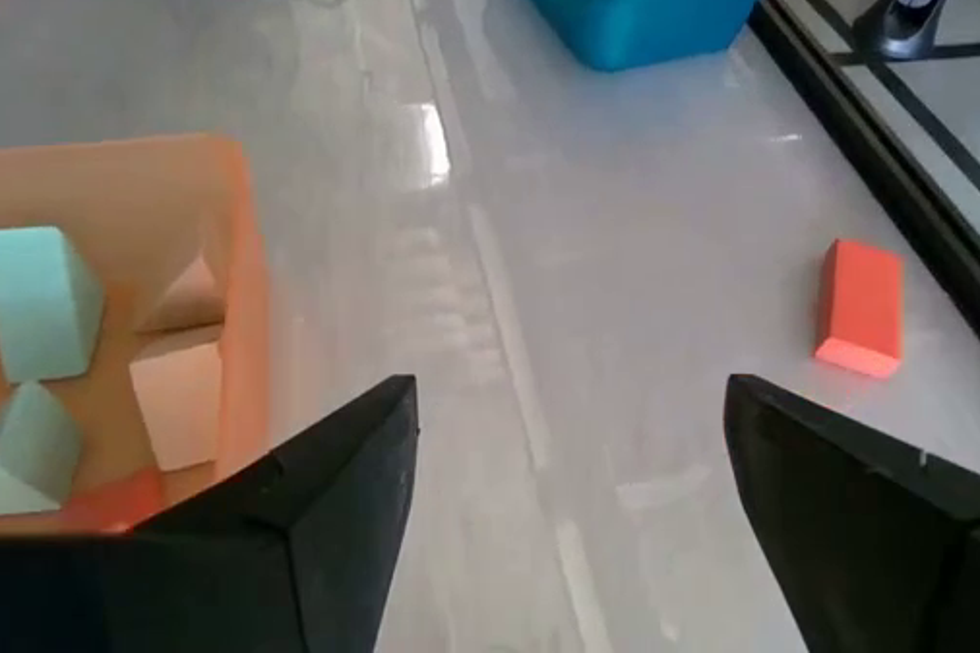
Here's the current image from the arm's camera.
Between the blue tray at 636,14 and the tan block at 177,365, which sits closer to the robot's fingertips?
The tan block.
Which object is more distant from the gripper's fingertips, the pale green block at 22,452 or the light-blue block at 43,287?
The light-blue block.
